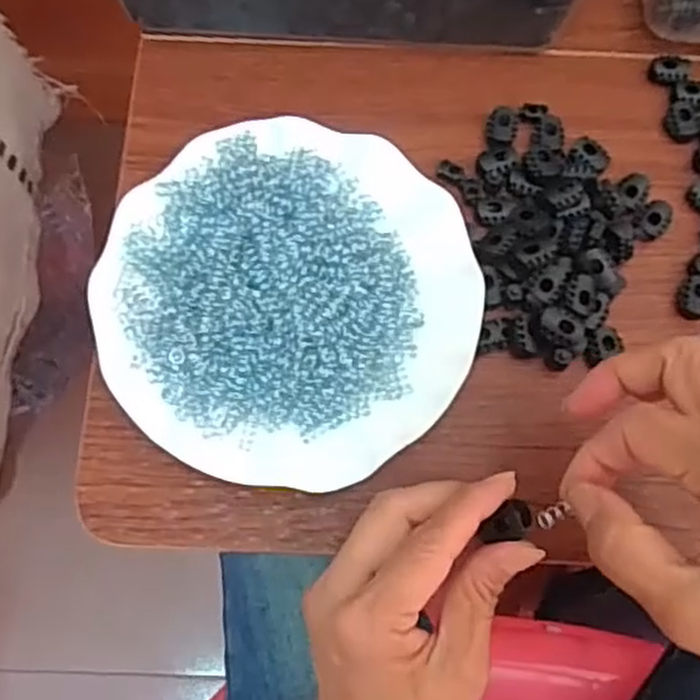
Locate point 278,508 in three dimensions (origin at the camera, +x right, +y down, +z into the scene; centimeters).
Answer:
(-3.5, 7.8, 36.8)

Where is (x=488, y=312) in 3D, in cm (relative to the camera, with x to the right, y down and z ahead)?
(7.1, -1.9, 38.5)

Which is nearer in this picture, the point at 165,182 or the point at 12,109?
the point at 165,182

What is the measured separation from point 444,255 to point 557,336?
6.8 centimetres

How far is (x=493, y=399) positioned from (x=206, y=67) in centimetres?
25.1

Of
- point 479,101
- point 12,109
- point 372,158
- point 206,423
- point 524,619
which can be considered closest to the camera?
point 206,423

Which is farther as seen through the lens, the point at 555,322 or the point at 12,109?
the point at 12,109

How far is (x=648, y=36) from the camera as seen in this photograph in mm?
433

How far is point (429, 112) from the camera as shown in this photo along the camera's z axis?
1.420 ft

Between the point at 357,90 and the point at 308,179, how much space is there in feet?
0.301

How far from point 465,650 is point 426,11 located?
12.75 inches

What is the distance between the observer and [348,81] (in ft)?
1.452

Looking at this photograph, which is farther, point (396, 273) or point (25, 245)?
point (25, 245)

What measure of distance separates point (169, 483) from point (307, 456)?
0.075m

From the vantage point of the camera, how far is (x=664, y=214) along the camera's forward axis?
0.396m

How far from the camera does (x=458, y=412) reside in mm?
377

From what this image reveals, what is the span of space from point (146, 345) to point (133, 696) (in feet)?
2.644

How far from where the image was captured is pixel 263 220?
1.201 feet

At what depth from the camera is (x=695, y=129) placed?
16.22 inches

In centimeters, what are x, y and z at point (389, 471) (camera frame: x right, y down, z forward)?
(1.9, 5.9, 36.7)

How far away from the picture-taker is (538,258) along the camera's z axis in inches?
14.73

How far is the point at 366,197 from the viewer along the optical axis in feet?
1.270

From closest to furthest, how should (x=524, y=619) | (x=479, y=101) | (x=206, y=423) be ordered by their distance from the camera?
(x=206, y=423), (x=479, y=101), (x=524, y=619)
